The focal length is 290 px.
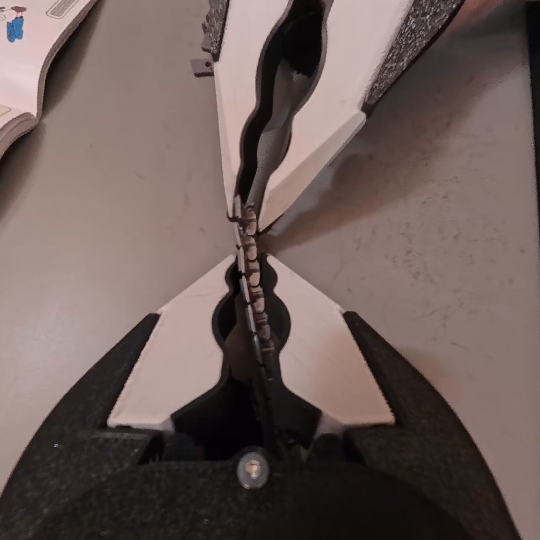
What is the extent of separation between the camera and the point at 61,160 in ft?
0.517

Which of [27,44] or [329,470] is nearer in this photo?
[329,470]

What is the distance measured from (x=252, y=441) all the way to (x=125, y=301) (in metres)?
0.092

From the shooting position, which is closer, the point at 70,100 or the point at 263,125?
the point at 263,125

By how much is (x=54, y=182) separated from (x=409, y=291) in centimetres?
20.6

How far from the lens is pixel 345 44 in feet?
0.347

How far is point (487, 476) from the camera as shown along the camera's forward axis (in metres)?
0.055

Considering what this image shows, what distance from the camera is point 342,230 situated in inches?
6.89

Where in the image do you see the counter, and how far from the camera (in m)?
(434, 273), 0.177 m

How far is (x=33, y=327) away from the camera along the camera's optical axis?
13.0 cm

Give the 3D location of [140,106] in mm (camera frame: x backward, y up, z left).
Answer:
(-176, 99, 80)

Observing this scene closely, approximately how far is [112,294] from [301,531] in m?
0.133

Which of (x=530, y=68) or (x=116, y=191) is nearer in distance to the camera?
(x=116, y=191)

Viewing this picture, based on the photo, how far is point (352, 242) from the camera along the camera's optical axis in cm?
17.4

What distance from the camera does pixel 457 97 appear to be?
0.737 feet

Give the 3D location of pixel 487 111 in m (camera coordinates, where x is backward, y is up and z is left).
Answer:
(-0.225, 0.115, -0.157)

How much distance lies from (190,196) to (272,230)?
50 mm

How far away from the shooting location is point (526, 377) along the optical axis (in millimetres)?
166
